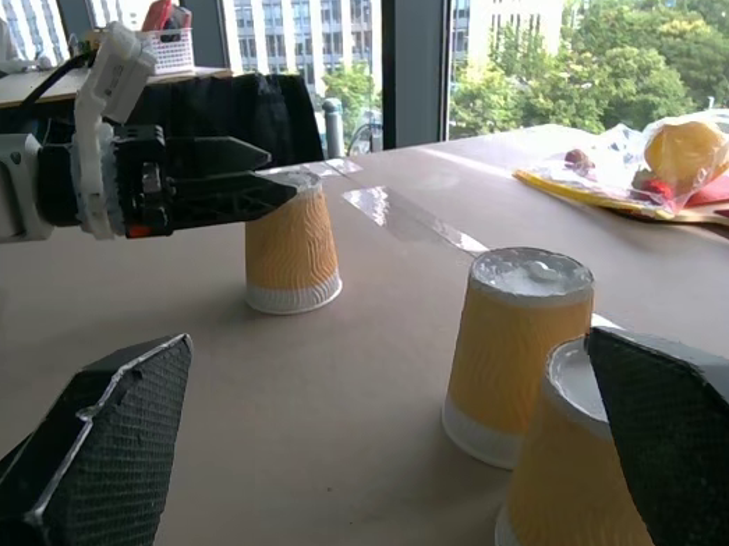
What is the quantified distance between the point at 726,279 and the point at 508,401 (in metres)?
0.260

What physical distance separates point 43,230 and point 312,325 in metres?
0.175

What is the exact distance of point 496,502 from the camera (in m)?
0.244

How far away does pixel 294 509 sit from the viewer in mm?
245

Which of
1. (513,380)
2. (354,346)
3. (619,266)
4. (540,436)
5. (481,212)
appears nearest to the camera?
(540,436)

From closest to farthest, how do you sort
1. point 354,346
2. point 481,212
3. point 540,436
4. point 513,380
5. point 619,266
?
point 540,436 → point 513,380 → point 354,346 → point 619,266 → point 481,212

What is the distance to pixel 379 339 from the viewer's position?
0.362m

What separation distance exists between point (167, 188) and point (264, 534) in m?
0.192

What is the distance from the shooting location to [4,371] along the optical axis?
13.55 inches

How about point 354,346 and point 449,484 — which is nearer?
point 449,484

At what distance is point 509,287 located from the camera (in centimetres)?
24.2

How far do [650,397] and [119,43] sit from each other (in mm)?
289

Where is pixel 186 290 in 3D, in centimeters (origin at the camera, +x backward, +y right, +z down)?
(-43.5, -14.1, 1.4)

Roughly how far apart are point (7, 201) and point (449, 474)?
0.900 feet

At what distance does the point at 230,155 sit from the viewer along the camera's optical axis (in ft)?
1.142

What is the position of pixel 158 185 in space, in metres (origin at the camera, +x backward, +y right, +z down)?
(-0.308, -0.115, -0.049)

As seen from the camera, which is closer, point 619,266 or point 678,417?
point 678,417

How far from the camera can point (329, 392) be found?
31.8 cm

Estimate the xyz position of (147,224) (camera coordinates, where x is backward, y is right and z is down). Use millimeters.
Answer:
(-318, -126, -28)

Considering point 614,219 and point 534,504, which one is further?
point 614,219

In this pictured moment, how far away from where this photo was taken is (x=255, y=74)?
43.06 inches

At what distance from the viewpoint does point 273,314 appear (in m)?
0.397

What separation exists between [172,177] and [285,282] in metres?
0.105
